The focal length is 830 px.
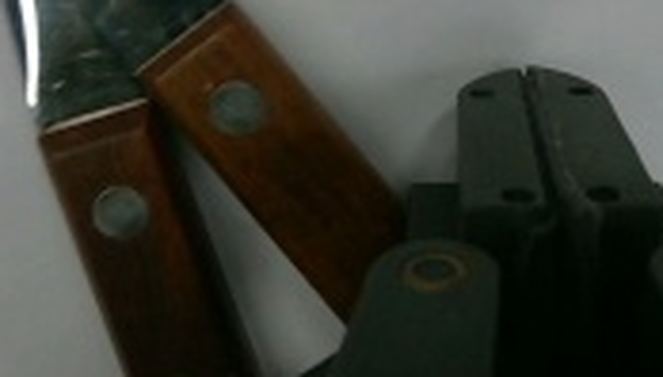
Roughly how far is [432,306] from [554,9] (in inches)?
2.14

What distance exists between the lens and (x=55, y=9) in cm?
9.0

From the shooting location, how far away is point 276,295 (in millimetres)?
109

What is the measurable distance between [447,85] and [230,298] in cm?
3.7

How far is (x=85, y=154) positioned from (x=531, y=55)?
0.054m

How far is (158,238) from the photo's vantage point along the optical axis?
3.89 inches

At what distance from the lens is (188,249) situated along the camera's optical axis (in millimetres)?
99

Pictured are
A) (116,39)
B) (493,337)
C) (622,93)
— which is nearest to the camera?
(493,337)

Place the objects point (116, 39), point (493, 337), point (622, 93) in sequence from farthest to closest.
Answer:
point (622, 93)
point (116, 39)
point (493, 337)

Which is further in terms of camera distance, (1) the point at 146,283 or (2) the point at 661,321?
(1) the point at 146,283

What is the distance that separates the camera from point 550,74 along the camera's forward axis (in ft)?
0.335

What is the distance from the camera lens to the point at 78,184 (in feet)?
0.317

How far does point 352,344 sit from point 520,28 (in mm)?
57

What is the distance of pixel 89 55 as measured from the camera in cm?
8.8

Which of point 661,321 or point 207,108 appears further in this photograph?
point 207,108

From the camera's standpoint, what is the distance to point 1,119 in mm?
102

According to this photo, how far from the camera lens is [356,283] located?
0.295ft

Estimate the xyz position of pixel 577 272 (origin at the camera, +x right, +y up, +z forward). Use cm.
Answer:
(2.2, -0.7, 7.2)

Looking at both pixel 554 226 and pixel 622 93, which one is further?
pixel 622 93

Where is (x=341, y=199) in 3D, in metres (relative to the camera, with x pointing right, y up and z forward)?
(0.001, -0.001, 0.087)

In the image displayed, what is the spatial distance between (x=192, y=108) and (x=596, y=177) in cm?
4.3

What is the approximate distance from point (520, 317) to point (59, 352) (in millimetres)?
61

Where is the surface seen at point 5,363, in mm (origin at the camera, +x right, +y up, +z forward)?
(-38, -20, 110)
